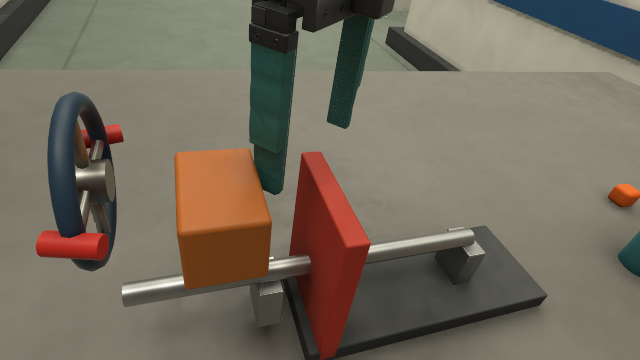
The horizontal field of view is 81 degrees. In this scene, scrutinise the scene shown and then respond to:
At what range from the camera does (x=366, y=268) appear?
440mm

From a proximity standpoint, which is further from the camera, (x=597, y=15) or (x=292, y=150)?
(x=597, y=15)

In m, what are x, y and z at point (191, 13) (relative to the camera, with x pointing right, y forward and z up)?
(-1.383, 4.011, 1.791)

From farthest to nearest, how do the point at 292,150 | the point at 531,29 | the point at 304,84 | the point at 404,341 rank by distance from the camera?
the point at 531,29 → the point at 304,84 → the point at 292,150 → the point at 404,341

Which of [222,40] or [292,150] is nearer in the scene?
[292,150]

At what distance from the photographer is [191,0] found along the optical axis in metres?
4.409

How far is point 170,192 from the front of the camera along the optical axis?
530 millimetres

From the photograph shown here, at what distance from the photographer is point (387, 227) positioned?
0.532 metres

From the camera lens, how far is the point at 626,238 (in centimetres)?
58.4

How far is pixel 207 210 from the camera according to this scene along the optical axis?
0.244 m

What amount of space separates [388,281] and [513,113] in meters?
0.682

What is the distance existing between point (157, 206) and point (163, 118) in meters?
0.241

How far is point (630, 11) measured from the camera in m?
1.910

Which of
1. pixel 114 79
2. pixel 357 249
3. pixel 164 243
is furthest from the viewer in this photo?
pixel 114 79

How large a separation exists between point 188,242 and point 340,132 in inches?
20.69

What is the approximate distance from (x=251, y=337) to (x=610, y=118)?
1.062 metres

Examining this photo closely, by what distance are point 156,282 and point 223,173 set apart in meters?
0.117

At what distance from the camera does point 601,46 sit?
207.5 cm

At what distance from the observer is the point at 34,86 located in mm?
711

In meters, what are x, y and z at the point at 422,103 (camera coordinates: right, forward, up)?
(0.244, 0.886, 0.182)

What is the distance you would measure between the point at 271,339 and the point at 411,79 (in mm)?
811

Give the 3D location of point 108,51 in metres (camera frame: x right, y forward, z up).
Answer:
(-1.673, 2.948, 1.016)

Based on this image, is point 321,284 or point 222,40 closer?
point 321,284
